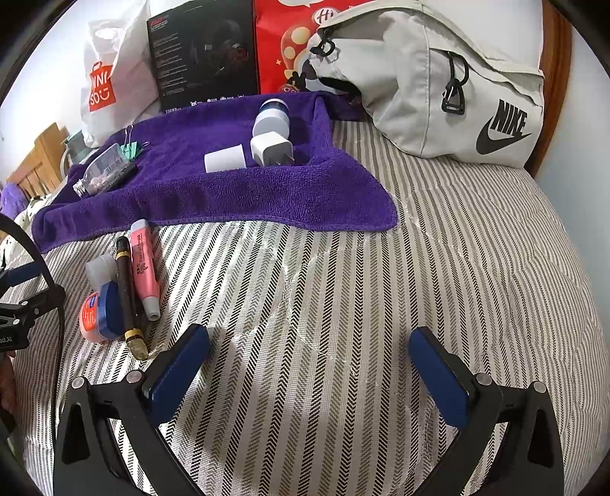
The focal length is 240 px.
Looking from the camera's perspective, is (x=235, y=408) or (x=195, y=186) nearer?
(x=235, y=408)

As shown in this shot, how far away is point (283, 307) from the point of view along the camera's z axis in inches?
4.72

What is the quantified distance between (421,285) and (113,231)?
0.245 m

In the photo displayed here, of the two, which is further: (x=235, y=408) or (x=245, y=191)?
(x=245, y=191)

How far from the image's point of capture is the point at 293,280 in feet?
0.425

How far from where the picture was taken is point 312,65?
22.5 cm

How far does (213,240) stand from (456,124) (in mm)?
243

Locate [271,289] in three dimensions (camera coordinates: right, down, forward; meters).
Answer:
(-0.021, 0.016, 0.126)

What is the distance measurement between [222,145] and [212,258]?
0.511 ft

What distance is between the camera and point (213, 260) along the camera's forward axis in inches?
5.41

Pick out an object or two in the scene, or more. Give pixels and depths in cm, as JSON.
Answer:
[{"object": "white charger", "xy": [273, 149], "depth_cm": 16.9}]

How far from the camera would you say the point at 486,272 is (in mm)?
133

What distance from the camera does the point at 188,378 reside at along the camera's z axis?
0.257 feet

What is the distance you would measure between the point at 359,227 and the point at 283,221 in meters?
0.049

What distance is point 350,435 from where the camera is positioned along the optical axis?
81 millimetres

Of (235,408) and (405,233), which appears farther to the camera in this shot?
(405,233)

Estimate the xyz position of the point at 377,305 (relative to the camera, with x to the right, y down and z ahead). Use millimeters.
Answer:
(36, 24, 120)

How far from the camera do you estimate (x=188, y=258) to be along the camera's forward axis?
139 millimetres
